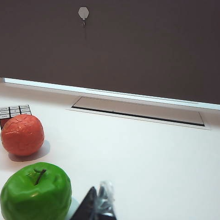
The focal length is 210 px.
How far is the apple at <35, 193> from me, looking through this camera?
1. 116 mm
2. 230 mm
2
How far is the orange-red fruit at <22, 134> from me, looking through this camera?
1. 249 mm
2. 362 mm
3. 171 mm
2
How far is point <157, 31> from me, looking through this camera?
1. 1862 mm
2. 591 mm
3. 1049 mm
2
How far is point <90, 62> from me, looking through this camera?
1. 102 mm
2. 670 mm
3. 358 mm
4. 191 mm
2
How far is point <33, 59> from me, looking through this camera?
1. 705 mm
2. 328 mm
1
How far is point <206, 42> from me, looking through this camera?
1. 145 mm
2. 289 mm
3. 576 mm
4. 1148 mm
3
